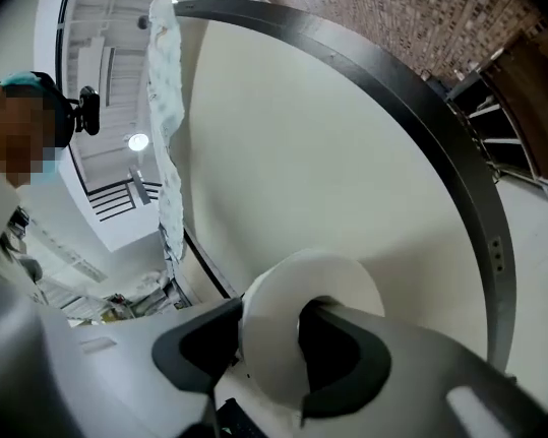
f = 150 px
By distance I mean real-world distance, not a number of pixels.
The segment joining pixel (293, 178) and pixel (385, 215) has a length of 4.0 inches.
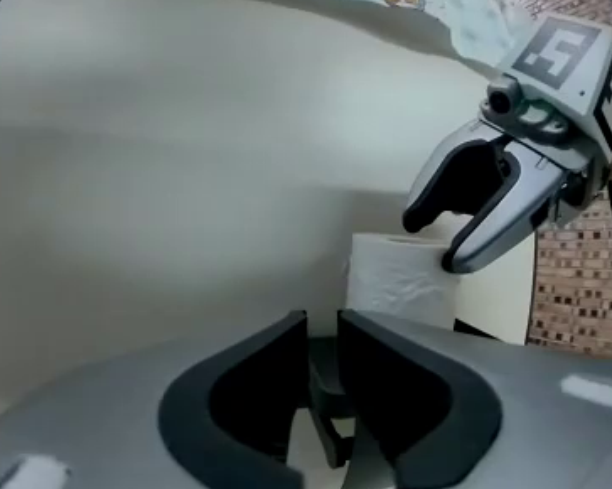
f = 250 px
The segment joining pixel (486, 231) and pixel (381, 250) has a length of 2.8 inches.
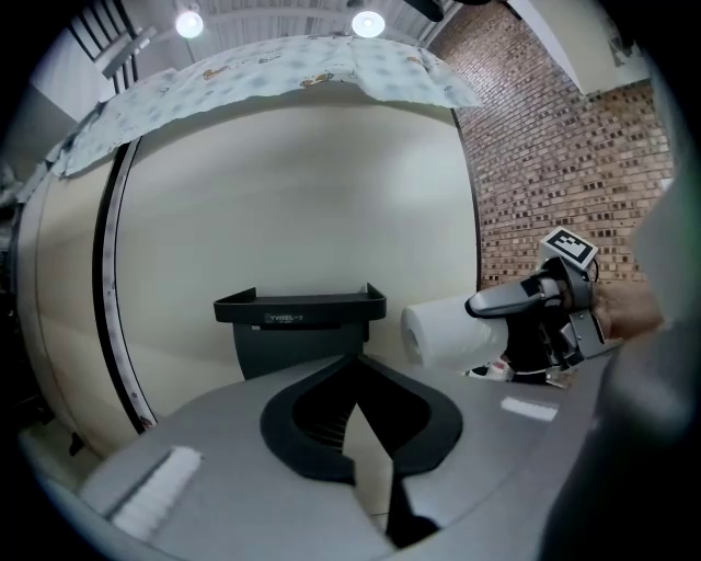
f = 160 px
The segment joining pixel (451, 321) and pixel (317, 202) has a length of 9.6 inches.
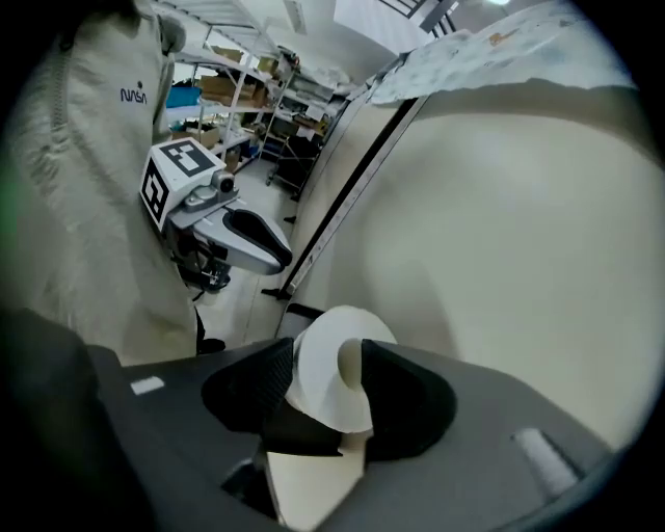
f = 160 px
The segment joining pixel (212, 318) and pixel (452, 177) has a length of 52.6 inches.
